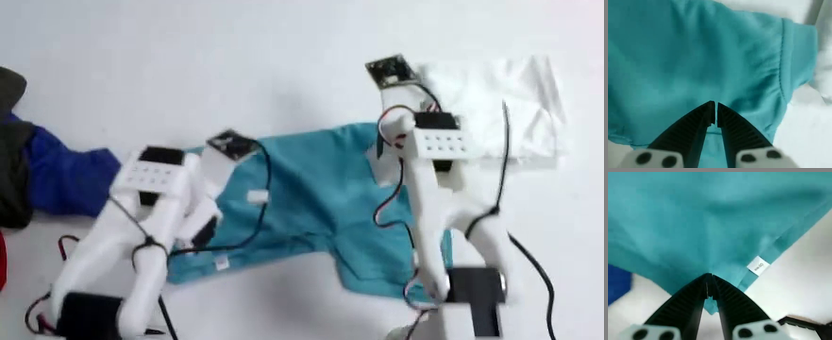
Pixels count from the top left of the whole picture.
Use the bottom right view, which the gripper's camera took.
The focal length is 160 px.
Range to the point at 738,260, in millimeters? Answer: About 133 millimeters
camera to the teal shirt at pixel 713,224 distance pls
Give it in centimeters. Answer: About 11.8 centimeters
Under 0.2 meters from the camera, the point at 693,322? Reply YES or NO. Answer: YES
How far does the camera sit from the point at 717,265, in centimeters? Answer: About 13.3 centimeters
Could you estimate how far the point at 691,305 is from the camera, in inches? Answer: About 3.7 inches
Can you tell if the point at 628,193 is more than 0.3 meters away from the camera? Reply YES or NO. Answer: NO
